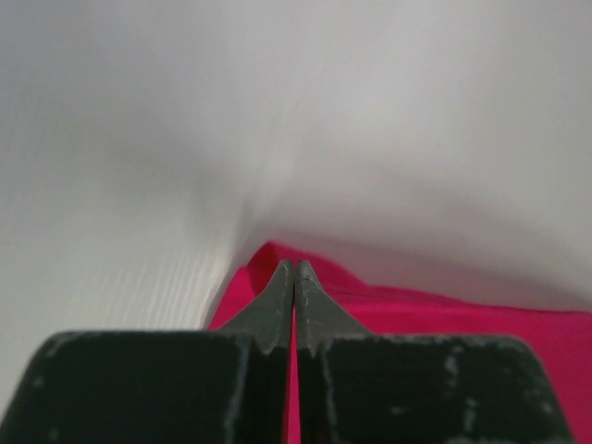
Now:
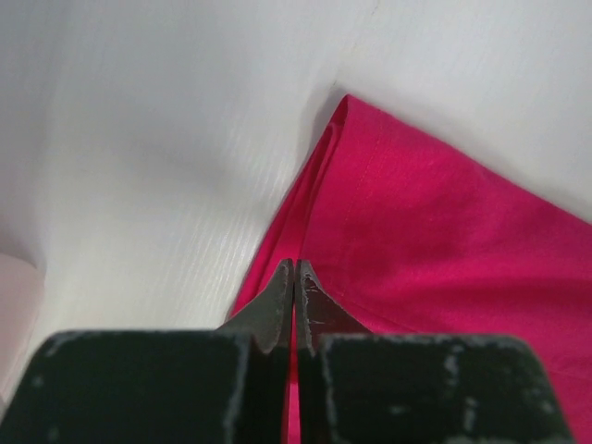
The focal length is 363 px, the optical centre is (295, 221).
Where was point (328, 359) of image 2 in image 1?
on the gripper
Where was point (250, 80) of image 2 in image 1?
hidden
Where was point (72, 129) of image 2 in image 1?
out of view
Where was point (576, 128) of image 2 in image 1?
hidden
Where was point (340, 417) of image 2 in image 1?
on the gripper
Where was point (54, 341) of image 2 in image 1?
on the gripper
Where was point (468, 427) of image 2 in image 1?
on the gripper
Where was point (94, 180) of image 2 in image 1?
out of view
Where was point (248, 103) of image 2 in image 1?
hidden
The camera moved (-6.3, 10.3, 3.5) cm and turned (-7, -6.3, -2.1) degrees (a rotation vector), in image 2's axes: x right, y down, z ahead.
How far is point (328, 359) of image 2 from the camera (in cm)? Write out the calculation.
Match in image 1: it moves with the camera, so can't triangulate
Depth by eye ≈ 3.3 cm
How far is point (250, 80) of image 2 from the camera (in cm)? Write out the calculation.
Match in image 1: hidden, so can't triangulate
Depth by eye ≈ 16.6 cm
